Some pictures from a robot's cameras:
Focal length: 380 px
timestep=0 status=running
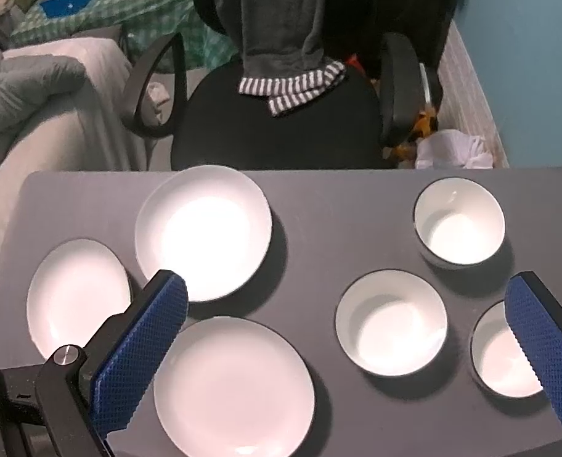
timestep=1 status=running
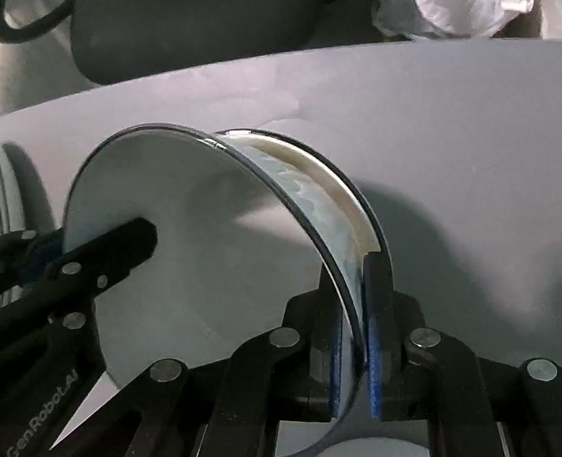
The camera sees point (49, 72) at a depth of 842 millimetres.
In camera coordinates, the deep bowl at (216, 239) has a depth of 156 millimetres.
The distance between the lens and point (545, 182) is 147 millimetres.
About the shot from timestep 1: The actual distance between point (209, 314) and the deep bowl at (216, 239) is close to 35 millimetres.
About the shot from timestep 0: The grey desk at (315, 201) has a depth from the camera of 473 millimetres.
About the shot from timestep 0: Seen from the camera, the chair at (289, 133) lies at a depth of 794 millimetres.
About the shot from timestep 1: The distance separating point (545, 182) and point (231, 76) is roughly 174 millimetres.
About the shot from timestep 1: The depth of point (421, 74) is 160 millimetres.
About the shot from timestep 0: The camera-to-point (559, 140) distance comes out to 550 millimetres.
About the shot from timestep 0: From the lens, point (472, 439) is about 333 millimetres away.
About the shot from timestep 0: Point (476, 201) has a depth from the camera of 408 millimetres.
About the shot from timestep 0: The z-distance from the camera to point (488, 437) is 330 millimetres.
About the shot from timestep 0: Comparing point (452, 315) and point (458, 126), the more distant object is point (458, 126).
